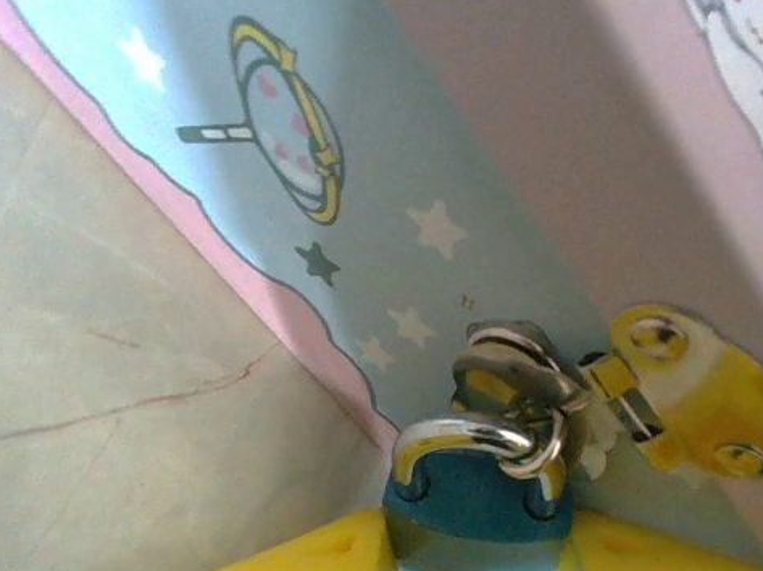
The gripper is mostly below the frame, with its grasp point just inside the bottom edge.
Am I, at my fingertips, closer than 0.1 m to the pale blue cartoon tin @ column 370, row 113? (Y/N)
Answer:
Y
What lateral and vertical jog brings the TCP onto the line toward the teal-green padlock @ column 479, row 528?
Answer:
right 0.000 m; up 0.013 m
